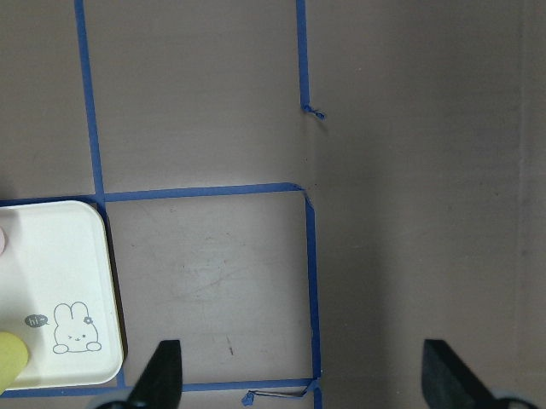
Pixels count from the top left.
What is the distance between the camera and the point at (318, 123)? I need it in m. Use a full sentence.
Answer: The distance from the camera to the point at (318, 123) is 0.439 m.
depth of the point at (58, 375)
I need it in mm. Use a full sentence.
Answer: The point at (58, 375) appears at a camera distance of 481 mm.
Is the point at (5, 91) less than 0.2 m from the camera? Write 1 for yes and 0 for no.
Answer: 0
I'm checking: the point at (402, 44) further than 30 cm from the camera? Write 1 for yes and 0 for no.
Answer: 1
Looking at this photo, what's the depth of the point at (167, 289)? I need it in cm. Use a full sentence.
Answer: Seen from the camera, the point at (167, 289) lies at a depth of 46.7 cm.
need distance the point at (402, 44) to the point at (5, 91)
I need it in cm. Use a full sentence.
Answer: The actual distance between the point at (402, 44) and the point at (5, 91) is close to 44.1 cm.
